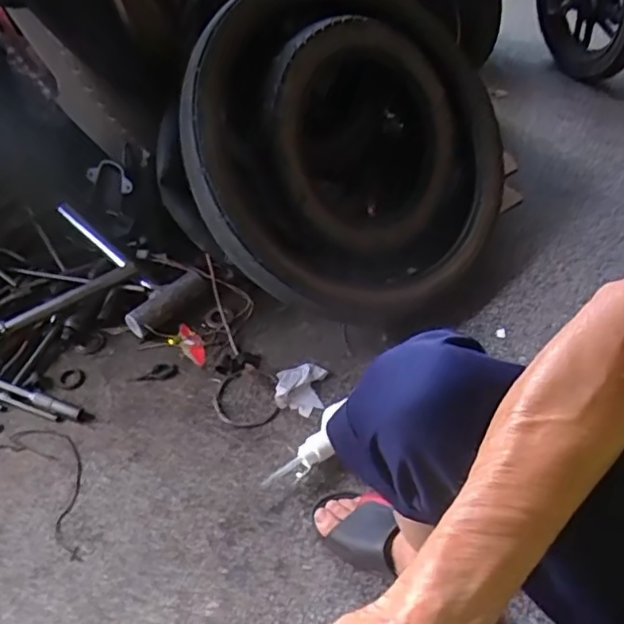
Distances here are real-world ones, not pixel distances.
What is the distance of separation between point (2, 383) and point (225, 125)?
0.530m

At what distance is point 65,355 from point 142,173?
38.0 centimetres

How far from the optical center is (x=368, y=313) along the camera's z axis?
36.99 inches

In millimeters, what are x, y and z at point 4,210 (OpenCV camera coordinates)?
(-637, -209, 1231)

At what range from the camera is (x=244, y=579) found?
0.737 m

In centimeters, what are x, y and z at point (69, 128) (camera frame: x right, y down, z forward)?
(-48.1, -36.4, 118.9)

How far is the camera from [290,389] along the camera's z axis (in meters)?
0.923

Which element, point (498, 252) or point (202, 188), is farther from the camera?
point (498, 252)

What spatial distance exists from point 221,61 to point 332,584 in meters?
0.721

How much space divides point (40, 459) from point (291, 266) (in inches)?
18.28

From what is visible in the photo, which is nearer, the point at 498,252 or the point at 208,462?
the point at 208,462

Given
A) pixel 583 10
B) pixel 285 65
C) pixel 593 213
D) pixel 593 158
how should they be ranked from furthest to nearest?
pixel 583 10 → pixel 593 158 → pixel 593 213 → pixel 285 65

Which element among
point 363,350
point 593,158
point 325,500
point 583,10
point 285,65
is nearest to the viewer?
point 325,500

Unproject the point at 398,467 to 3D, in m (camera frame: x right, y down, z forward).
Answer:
(0.052, 0.094, 0.367)

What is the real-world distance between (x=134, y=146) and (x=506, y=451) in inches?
41.36

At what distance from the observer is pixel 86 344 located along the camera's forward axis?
1025 millimetres

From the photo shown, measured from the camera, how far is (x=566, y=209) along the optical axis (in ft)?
4.296

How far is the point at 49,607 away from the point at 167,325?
18.14 inches

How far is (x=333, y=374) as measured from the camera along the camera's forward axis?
0.968 meters

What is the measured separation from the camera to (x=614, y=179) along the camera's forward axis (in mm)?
1346

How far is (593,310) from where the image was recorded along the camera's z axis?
34.7 cm

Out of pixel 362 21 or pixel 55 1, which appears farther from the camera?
pixel 362 21

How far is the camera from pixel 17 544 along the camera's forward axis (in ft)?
2.577
